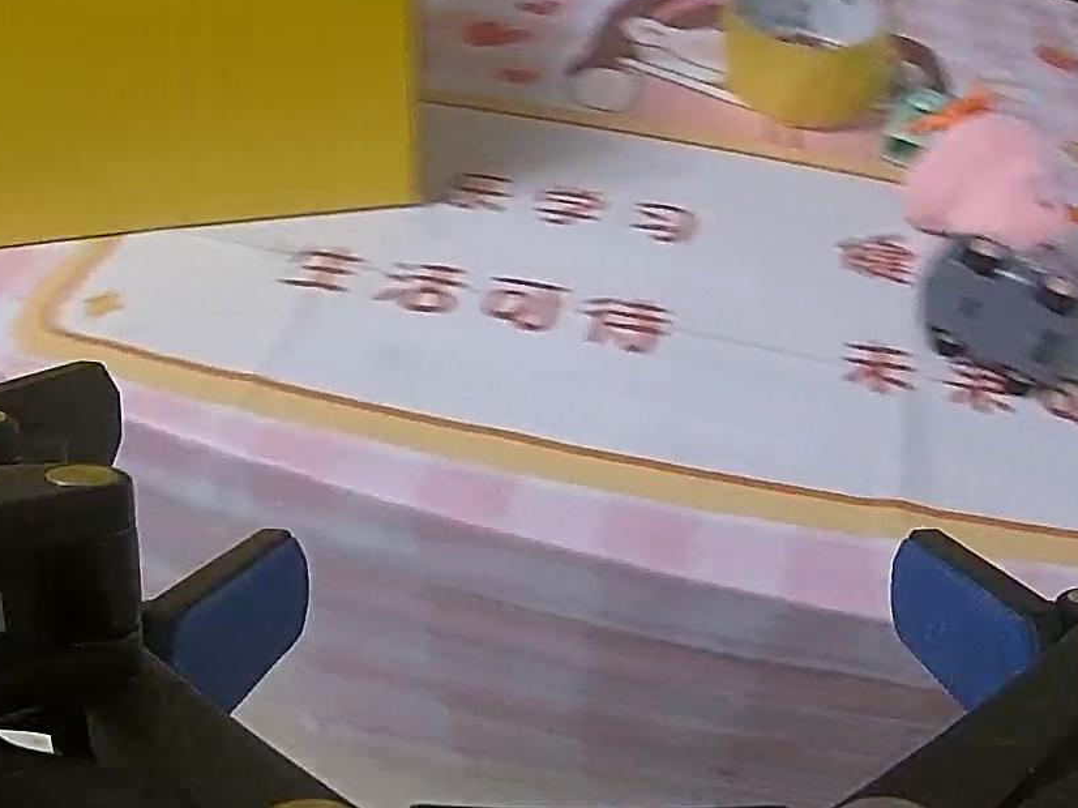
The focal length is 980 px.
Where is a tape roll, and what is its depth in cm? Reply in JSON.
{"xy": [821, 51], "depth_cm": 43.6}
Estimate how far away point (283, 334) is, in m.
0.32
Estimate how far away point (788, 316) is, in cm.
35.5
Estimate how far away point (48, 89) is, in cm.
31.1
